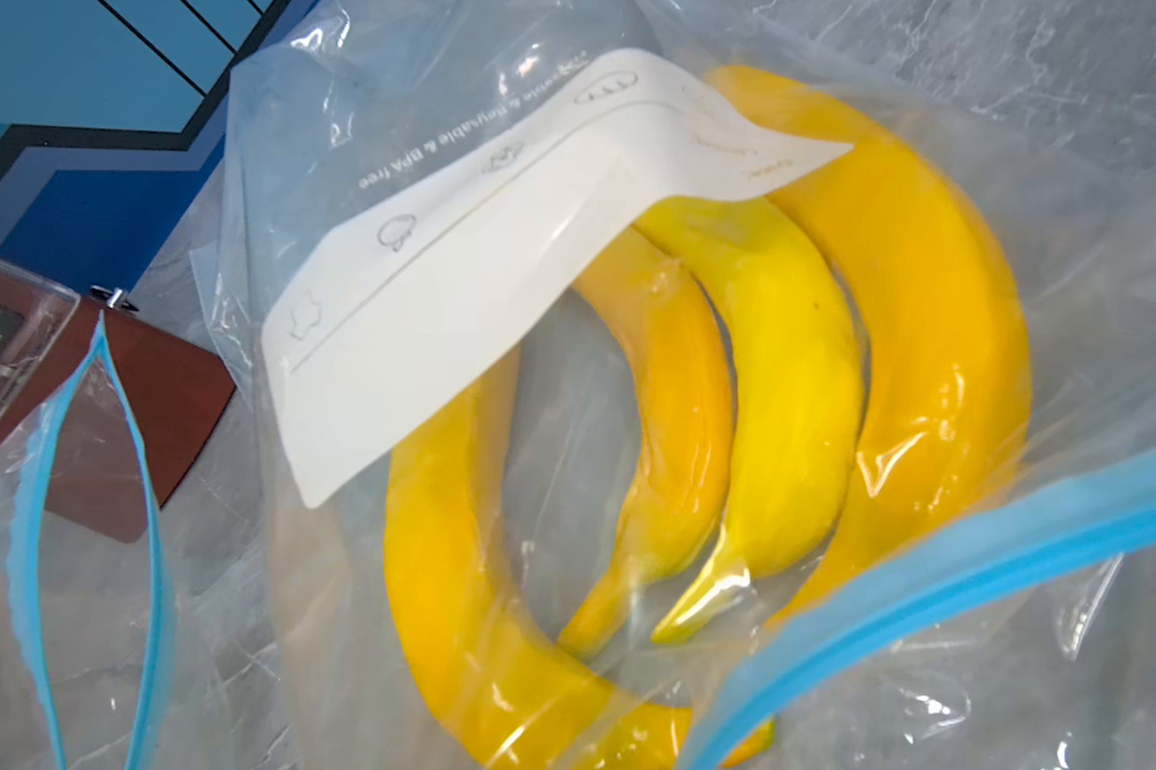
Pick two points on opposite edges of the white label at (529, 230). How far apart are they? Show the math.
Physical span ≈ 13.6 cm
Edges: (274, 401), (724, 100)
Apparent span = √((724 - 274)² + (401 - 100)²) = 541 px
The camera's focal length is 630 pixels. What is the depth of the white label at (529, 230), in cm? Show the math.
Distance from the camera = focal length · physical span / apparent span = 630 · 13.6 / 541 = 15.8 cm
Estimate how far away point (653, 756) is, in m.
0.155
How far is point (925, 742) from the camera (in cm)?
14.6
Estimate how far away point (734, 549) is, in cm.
16.2
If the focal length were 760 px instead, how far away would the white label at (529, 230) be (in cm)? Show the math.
Distance from the camera = focal length · physical span / apparent span = 760 · 13.6 / 541 = 19.1 cm
